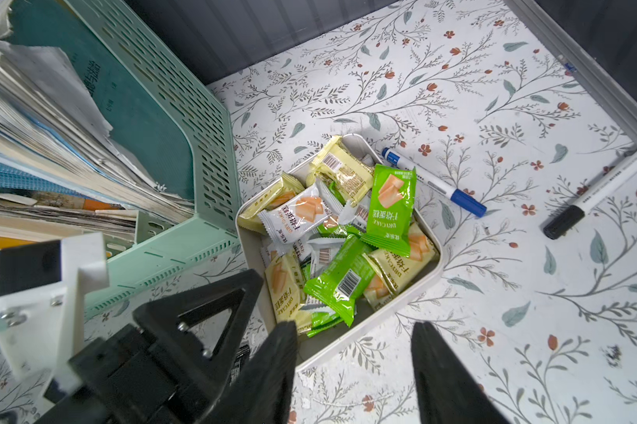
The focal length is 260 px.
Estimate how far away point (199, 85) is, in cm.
44.4
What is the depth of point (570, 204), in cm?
28.1
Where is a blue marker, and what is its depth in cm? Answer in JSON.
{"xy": [470, 202], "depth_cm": 29.6}
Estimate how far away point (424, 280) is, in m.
0.237
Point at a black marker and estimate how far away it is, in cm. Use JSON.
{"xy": [623, 172], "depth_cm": 27.0}
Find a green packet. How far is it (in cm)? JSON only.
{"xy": [392, 199], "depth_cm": 26.7}
